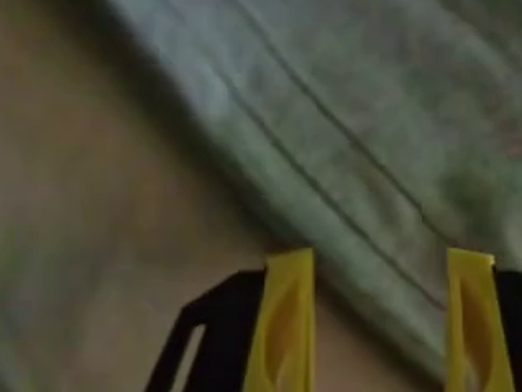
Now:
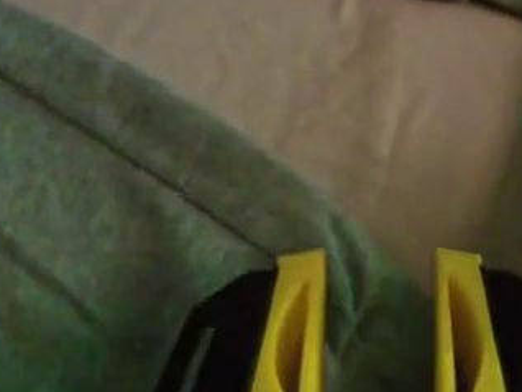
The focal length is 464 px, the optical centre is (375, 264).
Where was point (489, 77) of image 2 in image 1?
out of view
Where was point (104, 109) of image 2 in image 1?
[492, 137]
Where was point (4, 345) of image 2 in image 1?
[356, 296]
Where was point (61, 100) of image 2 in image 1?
[457, 108]
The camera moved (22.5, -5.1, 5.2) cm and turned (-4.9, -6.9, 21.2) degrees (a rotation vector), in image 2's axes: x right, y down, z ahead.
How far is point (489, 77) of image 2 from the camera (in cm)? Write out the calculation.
Match in image 1: out of view, so can't triangulate
Estimated depth ≈ 27.9 cm
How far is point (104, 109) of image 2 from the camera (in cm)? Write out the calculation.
Match in image 1: (492, 137)
Lens distortion: too large to triangulate
Estimated depth ≈ 22.8 cm
